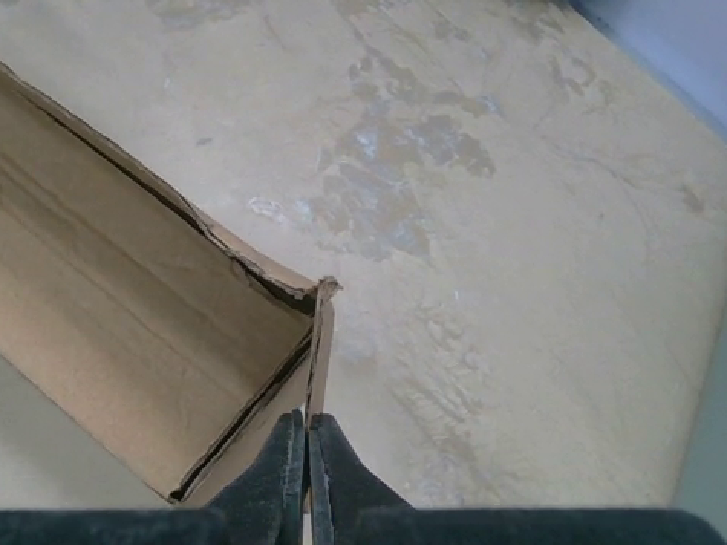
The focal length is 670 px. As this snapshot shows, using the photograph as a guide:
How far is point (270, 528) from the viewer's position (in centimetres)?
7.8

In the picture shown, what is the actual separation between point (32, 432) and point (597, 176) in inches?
15.58

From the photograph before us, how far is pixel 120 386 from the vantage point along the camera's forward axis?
0.17 metres

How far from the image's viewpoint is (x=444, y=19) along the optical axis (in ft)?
1.71

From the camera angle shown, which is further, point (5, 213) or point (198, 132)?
point (198, 132)

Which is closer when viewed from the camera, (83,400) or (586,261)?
(83,400)

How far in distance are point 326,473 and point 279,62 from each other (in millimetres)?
409

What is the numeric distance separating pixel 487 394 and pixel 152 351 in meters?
0.25

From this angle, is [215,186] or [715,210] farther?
[715,210]

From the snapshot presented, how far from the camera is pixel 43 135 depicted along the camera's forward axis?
0.19 meters

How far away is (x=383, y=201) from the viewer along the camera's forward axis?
431mm

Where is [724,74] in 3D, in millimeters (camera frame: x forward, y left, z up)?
(537, -279, 154)

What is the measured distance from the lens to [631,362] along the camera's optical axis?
41.8 centimetres

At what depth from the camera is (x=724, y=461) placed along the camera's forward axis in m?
0.33

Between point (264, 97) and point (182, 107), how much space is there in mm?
55

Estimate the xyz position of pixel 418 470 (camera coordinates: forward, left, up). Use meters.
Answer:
(0.357, -0.029, -0.107)

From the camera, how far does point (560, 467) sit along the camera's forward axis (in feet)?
1.24

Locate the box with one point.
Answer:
[8,251]
